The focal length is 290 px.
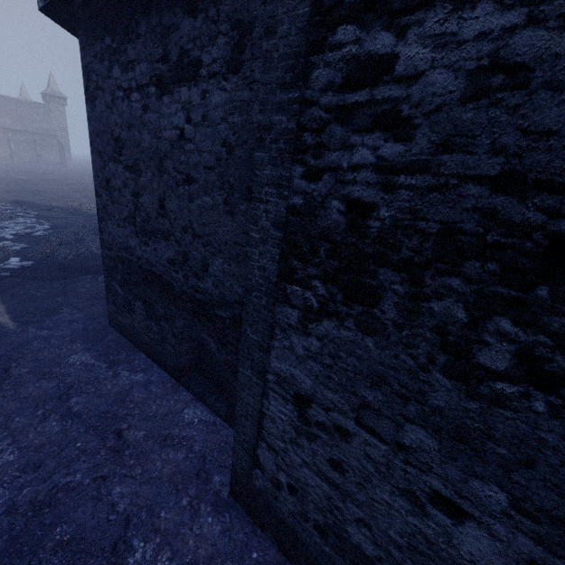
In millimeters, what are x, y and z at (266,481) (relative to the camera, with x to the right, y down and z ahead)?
(-210, 2518, 3665)

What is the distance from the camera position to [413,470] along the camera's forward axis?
91.0 inches

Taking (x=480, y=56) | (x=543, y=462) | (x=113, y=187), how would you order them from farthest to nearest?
(x=113, y=187) > (x=543, y=462) > (x=480, y=56)

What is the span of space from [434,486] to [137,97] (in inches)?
259

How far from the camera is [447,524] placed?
222cm

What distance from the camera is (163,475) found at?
4502mm

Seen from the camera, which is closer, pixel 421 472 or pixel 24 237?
pixel 421 472

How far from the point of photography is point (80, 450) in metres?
4.72

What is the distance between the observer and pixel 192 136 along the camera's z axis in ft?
13.9

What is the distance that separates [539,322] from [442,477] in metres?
1.37

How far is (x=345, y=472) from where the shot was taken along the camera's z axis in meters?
2.78

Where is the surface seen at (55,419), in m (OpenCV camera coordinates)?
(-4.09, 2.48, 5.19)

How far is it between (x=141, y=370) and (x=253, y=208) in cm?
556

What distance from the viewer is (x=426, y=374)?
209 centimetres

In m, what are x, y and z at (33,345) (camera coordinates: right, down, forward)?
(-6.06, 1.54, 7.01)

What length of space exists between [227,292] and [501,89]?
12.6 ft

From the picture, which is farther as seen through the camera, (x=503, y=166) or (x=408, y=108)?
(x=408, y=108)

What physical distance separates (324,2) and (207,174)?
8.62ft

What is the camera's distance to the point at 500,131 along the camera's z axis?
157 cm

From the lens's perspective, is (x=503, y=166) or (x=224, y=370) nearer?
(x=503, y=166)

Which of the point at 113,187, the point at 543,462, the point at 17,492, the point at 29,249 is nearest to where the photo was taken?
the point at 543,462

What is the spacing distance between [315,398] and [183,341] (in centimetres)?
398

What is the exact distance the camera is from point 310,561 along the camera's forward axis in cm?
341
